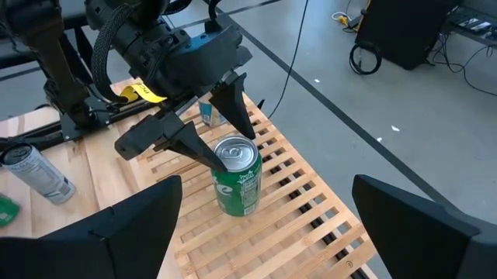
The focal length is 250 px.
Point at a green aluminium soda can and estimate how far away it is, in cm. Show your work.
Position in the image: (237, 182)
Endpoints: (213, 175), (261, 175)
Apparent size = 261 - 213 = 48 px
Physical size ≈ 5.9 cm
Depth = focal length × physical size / apparent size = 250 × 5.9 / 48 = 30.7 cm
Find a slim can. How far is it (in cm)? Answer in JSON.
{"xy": [23, 160], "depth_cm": 47.4}
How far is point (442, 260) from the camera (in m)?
0.064
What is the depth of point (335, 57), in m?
2.330
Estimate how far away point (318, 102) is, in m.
1.962
